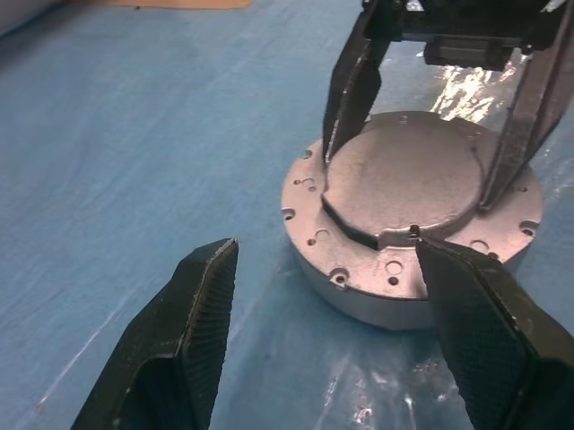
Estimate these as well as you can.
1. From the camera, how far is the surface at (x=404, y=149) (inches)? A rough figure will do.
approx. 6 inches
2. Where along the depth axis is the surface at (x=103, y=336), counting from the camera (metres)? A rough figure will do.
approx. 0.16 metres
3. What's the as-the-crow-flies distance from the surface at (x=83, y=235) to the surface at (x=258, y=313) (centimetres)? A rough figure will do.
approx. 12 centimetres
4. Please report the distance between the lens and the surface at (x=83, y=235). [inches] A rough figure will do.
approx. 8 inches
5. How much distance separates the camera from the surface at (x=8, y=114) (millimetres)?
approx. 328 millimetres
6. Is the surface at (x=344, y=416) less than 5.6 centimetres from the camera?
no
